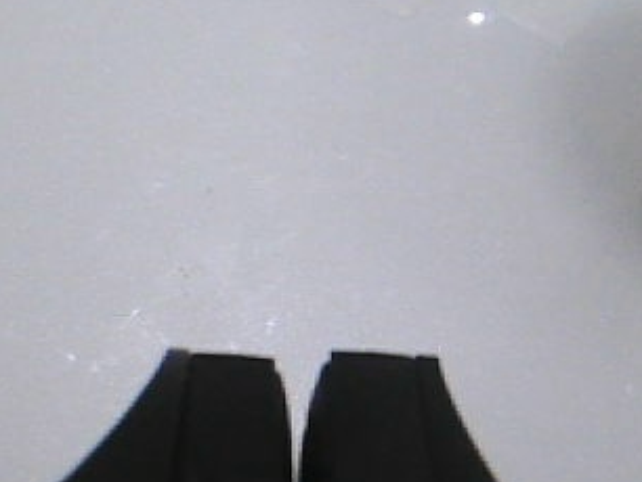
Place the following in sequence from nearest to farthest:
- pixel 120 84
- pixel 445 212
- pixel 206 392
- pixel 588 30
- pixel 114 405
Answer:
1. pixel 206 392
2. pixel 114 405
3. pixel 445 212
4. pixel 120 84
5. pixel 588 30

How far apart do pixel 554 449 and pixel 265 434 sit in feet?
0.911

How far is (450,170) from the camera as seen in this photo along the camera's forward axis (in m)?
0.438

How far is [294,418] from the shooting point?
0.357 m

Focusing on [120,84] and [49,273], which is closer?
[49,273]

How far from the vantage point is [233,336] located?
0.380 metres

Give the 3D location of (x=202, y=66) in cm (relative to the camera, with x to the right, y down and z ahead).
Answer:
(-5.6, -8.3, 48.1)

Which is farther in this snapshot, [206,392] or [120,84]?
[120,84]

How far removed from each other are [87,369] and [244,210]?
0.092 metres

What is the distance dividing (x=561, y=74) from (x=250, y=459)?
422 mm

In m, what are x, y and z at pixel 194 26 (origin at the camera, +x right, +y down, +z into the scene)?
(-0.063, -0.106, 0.502)

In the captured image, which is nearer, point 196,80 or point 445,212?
point 445,212

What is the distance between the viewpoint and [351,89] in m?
0.472

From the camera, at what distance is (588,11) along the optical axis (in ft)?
1.707

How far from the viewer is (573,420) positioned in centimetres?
36.5

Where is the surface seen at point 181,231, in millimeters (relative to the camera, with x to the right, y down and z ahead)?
(-56, -4, 411)

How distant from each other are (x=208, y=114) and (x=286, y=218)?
0.073m

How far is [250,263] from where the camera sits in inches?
15.79

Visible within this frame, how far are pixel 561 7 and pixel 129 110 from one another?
0.742 feet

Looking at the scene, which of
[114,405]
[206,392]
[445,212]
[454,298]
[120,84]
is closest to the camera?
[206,392]

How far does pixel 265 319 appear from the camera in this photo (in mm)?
384

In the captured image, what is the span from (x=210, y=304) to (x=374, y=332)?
62 millimetres

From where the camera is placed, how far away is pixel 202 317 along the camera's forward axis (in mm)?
385
